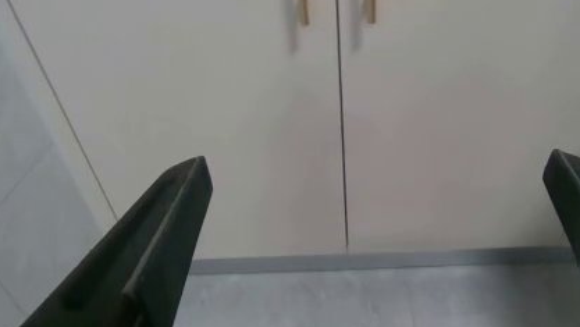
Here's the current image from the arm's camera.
1. Would the point at x=306, y=54 be farther from the viewpoint than the point at x=73, y=171?
no
2. The point at x=356, y=203 — depth?
79.6cm
3. What's the distance from my viewpoint to the point at x=487, y=105?
65.4cm
4. Camera-to-point at x=84, y=13 range?
62.2cm
5. Depth check: which is nearer the camera, the point at x=53, y=191 or the point at x=323, y=11?
the point at x=323, y=11
6. Q: distance between the point at x=323, y=11 and the point at x=84, y=13?
30.7cm
7. how far is it the point at x=53, y=191 to the point at x=487, y=105
67.9cm
